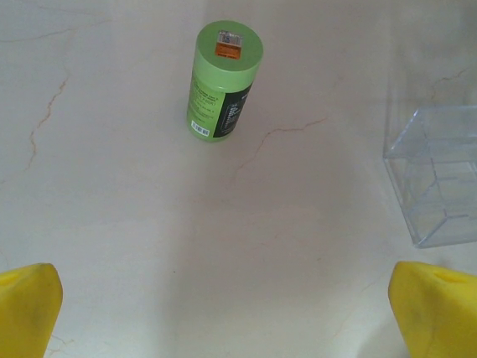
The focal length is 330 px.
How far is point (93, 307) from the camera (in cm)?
24.4
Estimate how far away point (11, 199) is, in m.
0.265
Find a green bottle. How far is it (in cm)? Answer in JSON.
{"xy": [229, 53], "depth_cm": 22.9}
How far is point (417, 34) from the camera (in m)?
0.430
